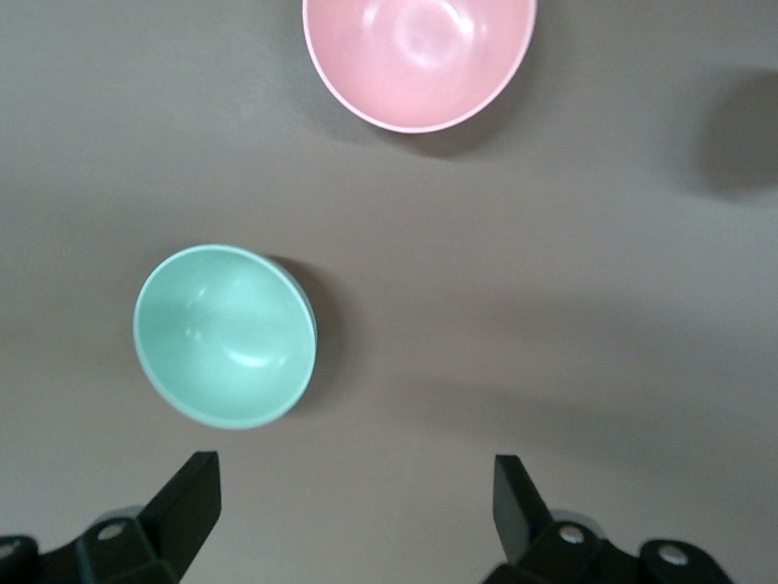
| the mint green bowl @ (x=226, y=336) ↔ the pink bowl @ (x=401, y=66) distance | 0.248 m. |
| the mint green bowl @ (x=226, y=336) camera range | 0.388 m. |
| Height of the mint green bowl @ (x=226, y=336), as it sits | 0.050 m. |
